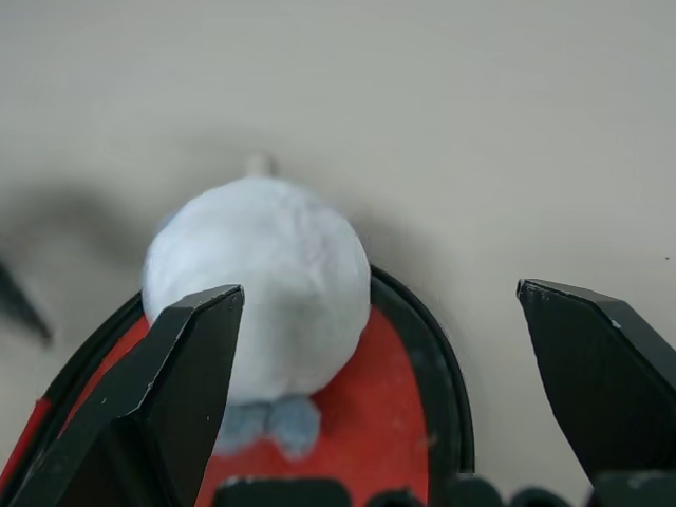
| measured depth of the ball at 259,286 (inches) | 5 |
| point 286,428 or point 401,377 farther away | point 401,377 |
| point 461,428 depth estimate (inches) | 6 |
| camera-to-point 582,438 distance (inches) | 3 |
